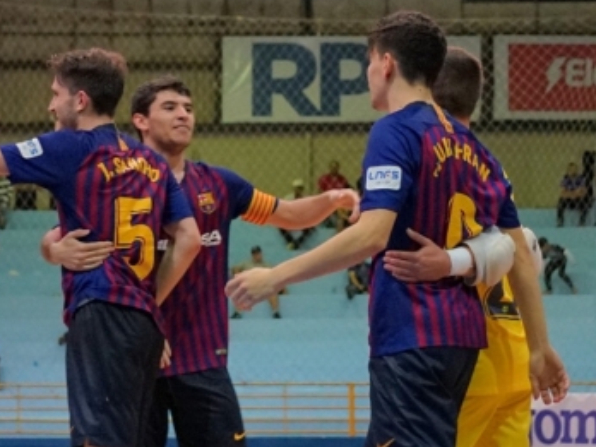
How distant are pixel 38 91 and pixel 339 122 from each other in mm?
5751

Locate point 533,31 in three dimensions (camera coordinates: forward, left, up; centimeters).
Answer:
(2608, -444, 362)

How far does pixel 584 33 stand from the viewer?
2597 cm

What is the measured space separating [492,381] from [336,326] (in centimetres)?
1773

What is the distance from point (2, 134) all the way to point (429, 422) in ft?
73.3

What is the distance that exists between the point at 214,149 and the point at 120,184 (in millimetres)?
20550

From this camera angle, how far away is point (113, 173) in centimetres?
471

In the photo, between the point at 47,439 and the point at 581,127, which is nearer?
the point at 47,439

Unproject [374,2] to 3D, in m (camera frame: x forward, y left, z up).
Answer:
(27.72, -1.53, 4.46)

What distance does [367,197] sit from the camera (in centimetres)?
401

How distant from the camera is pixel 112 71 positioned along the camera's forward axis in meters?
4.86

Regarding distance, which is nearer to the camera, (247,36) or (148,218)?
(148,218)

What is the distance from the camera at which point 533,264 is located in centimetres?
446

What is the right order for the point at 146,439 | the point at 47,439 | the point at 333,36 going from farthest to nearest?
the point at 333,36
the point at 47,439
the point at 146,439

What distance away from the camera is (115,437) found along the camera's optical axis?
447 centimetres

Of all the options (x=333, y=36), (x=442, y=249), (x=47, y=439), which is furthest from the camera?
(x=333, y=36)

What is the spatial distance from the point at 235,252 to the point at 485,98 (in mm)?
6012

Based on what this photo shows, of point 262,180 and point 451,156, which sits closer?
point 451,156

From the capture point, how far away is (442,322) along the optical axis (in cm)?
403

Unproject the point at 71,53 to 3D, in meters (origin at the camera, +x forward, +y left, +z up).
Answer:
(4.93, 0.83, 0.62)

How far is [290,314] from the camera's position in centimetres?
2277

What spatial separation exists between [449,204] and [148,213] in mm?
1143

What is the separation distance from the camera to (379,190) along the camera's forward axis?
399 centimetres
